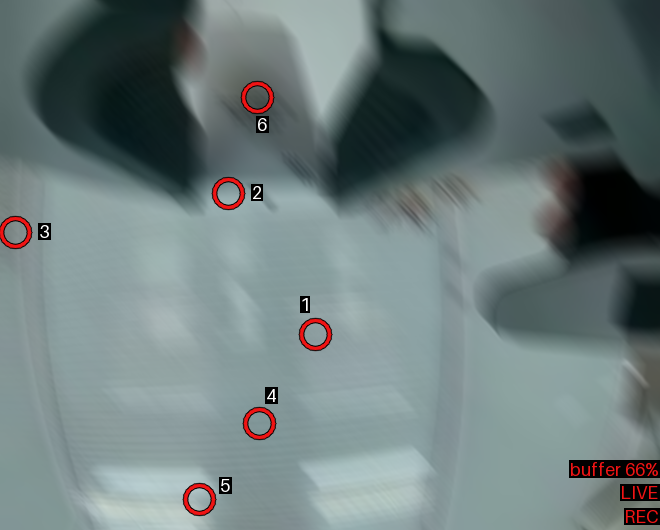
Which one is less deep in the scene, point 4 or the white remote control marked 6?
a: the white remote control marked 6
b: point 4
a

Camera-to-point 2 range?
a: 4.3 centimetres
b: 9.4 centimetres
b

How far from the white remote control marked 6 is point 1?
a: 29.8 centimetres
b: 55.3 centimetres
b

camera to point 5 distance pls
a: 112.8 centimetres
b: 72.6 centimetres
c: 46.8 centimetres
c

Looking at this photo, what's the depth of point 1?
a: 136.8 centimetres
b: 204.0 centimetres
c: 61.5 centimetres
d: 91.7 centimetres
c

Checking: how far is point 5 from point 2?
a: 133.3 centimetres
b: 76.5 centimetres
b

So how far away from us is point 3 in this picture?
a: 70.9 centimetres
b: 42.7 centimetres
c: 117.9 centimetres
b

